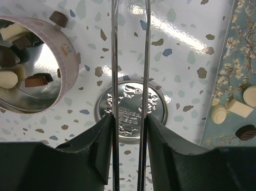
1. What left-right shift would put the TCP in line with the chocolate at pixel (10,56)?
The lateral shift required before the jaws line up with the chocolate at pixel (10,56) is 18.5 centimetres left.
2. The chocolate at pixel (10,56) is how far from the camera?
Relative to the camera, the chocolate at pixel (10,56) sits at a depth of 23.9 centimetres.
